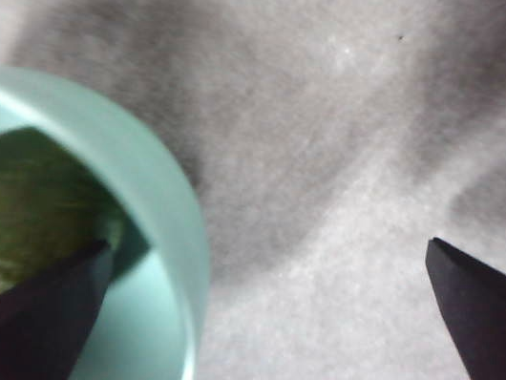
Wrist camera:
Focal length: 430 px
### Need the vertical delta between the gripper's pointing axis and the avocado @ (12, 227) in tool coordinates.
1.4 centimeters up

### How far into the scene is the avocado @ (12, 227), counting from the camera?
~11.0 centimeters

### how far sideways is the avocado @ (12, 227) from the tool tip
6.6 centimeters to the left

